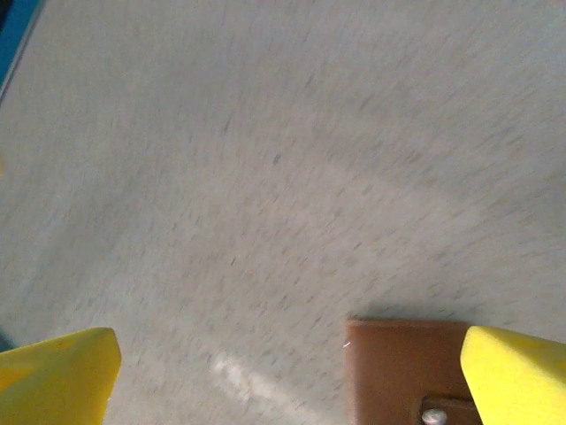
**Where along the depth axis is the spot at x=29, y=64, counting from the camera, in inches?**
The depth is 19.0in.

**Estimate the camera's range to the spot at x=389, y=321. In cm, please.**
I'd say 22.5cm.

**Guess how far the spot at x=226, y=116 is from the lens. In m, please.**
Somewhere near 0.322m.

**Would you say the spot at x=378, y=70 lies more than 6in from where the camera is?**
Yes.

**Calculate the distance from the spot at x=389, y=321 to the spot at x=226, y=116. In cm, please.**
They're about 22.5cm apart.

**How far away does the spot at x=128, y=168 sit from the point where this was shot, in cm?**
Depth: 36.2cm.

